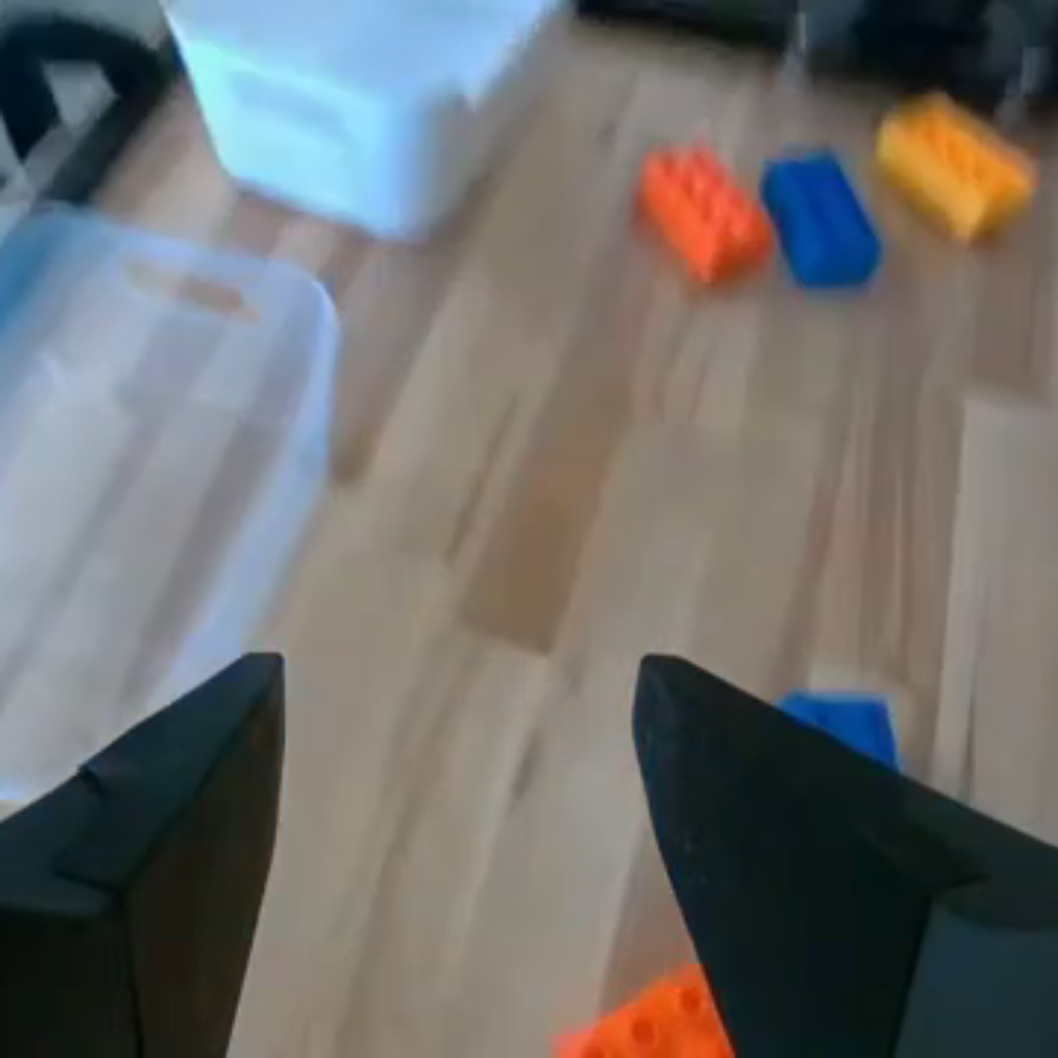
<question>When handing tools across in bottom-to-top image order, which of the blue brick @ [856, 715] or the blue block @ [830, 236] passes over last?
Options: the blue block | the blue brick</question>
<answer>the blue block</answer>
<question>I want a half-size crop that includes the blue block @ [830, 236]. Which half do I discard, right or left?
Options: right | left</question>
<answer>left</answer>
